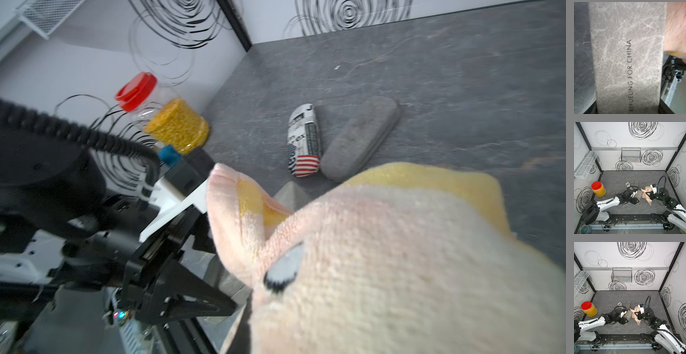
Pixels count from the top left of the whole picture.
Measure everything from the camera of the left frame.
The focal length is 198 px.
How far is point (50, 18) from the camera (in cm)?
41.6
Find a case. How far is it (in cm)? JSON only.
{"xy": [361, 139], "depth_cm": 31.3}
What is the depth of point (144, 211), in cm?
19.7
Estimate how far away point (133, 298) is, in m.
0.177
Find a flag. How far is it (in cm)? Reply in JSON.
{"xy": [304, 140], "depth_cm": 36.6}
